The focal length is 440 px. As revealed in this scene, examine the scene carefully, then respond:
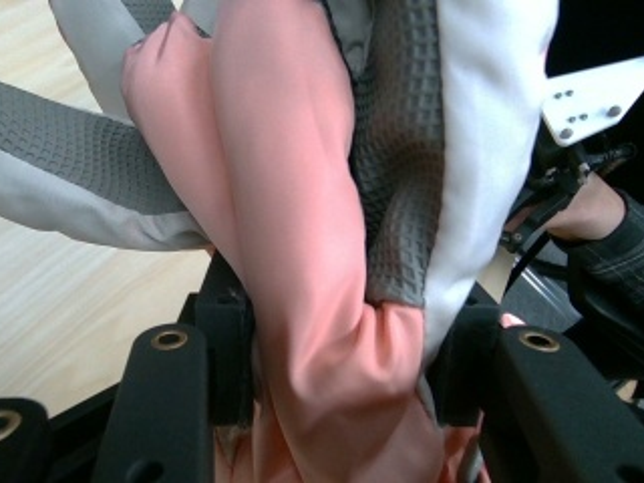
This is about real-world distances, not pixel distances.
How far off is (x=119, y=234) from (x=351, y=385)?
0.179 ft

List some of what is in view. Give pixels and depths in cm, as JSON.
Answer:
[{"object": "pink glove", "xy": [294, 202], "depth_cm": 7.1}]

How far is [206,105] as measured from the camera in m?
0.078

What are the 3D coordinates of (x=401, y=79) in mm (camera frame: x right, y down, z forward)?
(12, -26, 70)

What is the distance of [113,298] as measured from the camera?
271mm

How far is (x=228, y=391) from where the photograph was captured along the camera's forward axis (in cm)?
7.9

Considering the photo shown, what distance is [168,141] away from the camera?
7.8cm

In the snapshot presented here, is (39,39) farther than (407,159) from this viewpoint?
Yes

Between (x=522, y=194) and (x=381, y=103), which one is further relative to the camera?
(x=522, y=194)

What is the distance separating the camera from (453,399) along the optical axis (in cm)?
8.2

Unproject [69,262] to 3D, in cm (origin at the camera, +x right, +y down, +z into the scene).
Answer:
(-16.1, 1.3, 26.6)

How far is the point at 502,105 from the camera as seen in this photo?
0.069 meters

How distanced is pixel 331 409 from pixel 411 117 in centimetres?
5.1

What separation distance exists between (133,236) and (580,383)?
3.23 inches

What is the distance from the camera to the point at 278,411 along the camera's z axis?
0.080m

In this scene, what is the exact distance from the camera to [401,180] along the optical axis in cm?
7.8

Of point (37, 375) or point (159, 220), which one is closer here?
point (159, 220)

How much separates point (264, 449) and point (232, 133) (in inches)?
2.38
